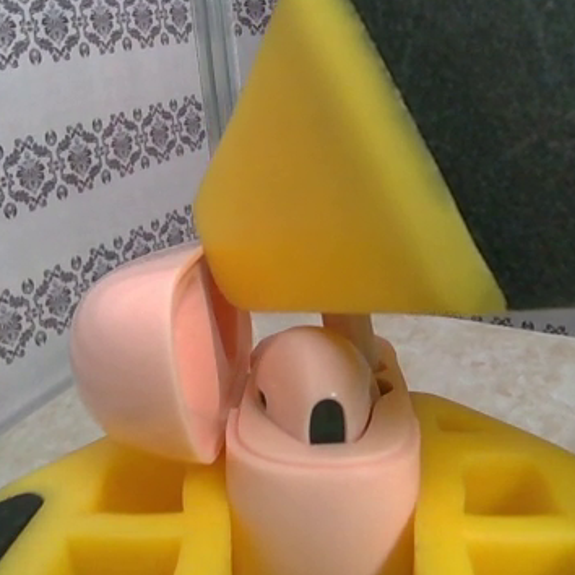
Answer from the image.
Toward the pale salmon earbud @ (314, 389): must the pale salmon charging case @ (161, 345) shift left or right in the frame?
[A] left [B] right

B

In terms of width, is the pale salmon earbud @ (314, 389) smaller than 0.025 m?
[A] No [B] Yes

B

